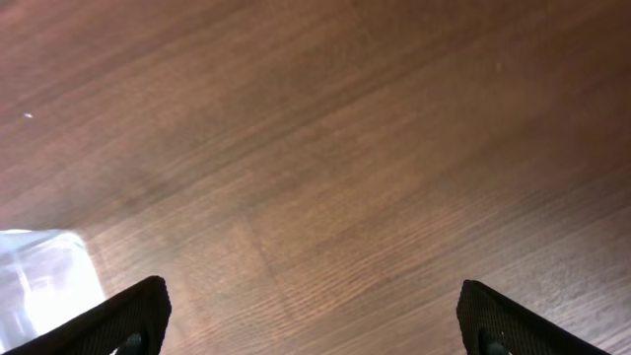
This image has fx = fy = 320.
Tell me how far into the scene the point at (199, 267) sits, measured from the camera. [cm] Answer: About 26.8 cm
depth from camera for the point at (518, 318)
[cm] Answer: About 6.9 cm
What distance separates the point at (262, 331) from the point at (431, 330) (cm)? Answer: About 13.5 cm
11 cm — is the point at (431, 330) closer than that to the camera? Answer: No
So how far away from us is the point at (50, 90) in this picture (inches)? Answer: About 11.4 in
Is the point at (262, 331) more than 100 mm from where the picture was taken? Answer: Yes
